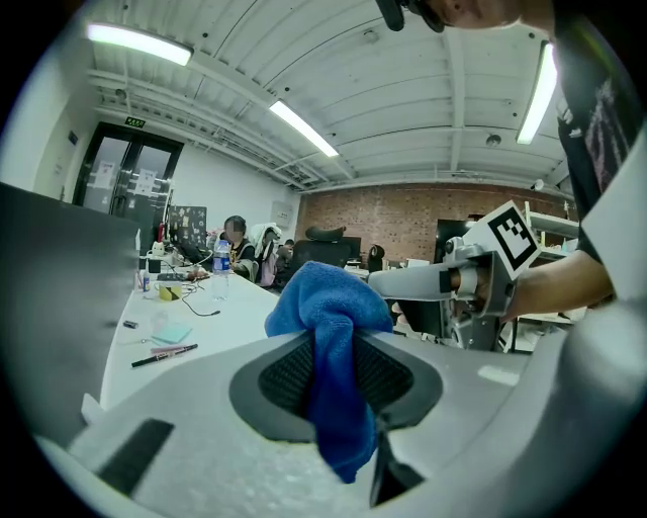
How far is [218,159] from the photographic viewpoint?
7.749 ft

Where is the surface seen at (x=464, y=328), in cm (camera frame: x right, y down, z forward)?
(14.2, 7.5, 12.0)

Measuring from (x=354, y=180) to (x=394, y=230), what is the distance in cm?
141.3

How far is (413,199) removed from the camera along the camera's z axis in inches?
98.36

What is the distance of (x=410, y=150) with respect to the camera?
207.0 centimetres

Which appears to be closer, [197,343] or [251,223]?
[197,343]

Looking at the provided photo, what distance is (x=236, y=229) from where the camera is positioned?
128.0 cm

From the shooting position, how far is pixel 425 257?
7.685 feet

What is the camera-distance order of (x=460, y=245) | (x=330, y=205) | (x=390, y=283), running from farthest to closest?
(x=330, y=205)
(x=460, y=245)
(x=390, y=283)

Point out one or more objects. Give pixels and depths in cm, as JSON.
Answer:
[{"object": "cloth", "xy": [330, 303], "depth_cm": 9.0}]

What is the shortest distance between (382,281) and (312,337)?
0.257 ft

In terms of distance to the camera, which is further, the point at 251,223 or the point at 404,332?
the point at 251,223

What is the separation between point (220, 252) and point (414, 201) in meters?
2.963

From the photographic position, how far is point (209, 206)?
8.003 ft

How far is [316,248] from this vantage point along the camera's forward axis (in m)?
1.151

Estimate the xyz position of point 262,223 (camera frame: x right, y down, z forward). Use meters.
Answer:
(-1.539, -0.779, 3.361)

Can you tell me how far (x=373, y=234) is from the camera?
113.56 inches

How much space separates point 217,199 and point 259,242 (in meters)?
2.020
